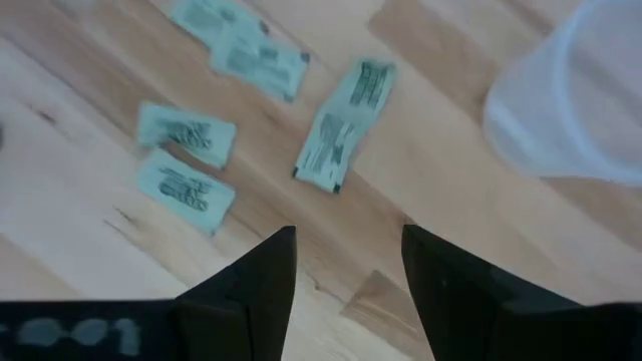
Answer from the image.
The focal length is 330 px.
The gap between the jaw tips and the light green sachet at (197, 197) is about 14 cm.
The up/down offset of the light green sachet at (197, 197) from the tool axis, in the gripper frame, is 3 cm down.
